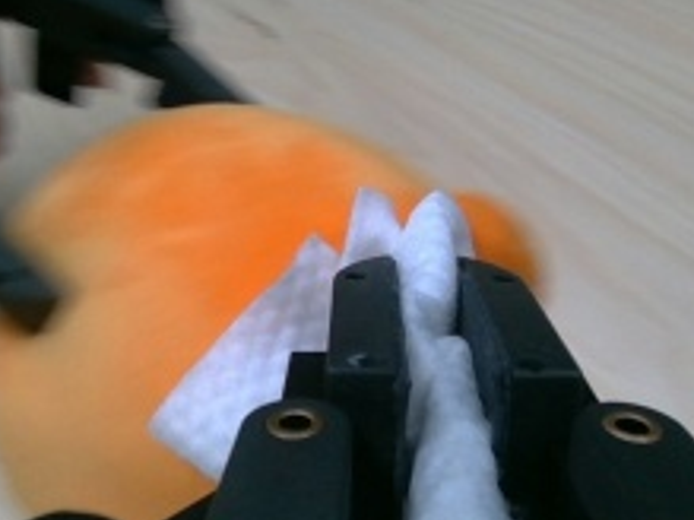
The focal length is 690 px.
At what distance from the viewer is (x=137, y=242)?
0.133 metres

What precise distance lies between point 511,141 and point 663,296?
0.099m

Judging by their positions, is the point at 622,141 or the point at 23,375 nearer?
the point at 23,375

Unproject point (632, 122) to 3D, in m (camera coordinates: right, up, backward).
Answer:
(0.125, 0.061, -0.300)

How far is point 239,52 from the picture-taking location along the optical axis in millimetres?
378

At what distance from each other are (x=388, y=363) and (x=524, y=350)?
16 mm

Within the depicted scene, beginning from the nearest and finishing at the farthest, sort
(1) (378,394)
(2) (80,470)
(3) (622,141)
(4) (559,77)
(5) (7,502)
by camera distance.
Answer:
(1) (378,394), (2) (80,470), (5) (7,502), (3) (622,141), (4) (559,77)

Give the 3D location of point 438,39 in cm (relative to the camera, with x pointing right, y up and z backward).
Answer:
(4.9, 11.7, -36.4)

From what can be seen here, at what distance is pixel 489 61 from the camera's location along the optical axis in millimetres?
345

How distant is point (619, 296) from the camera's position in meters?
0.237

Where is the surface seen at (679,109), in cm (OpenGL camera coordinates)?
(14.8, 6.7, -30.3)

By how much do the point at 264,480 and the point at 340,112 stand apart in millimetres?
283

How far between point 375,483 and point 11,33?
43.3cm

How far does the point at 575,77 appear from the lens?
327 mm

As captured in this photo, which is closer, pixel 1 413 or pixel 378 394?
pixel 378 394

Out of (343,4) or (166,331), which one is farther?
(343,4)

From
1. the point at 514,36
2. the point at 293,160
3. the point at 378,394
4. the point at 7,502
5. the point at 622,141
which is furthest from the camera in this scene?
the point at 514,36

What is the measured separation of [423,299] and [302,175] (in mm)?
47

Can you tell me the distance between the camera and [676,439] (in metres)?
0.066

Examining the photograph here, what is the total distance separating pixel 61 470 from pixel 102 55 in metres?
0.116

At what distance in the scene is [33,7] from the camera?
0.181m

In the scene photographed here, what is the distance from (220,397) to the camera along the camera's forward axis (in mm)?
100

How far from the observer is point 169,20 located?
18.9cm
